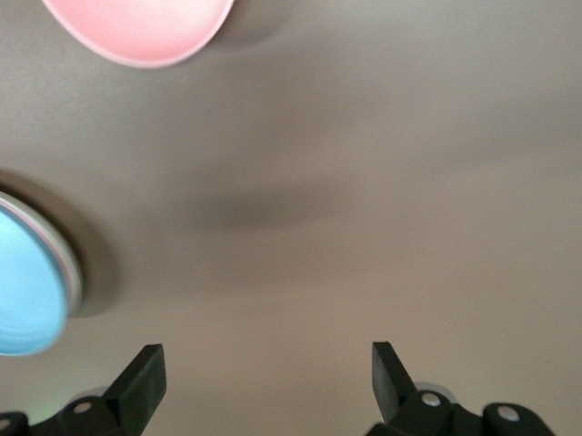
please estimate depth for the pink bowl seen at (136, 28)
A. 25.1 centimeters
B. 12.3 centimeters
A
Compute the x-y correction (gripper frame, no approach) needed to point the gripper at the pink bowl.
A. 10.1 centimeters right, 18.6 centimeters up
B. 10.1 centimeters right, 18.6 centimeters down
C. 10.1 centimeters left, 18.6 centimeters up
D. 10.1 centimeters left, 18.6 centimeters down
C
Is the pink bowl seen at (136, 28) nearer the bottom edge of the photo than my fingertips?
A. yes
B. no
B
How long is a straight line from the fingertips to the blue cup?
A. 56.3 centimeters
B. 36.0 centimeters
B
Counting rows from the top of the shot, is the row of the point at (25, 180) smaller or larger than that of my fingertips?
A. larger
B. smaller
B
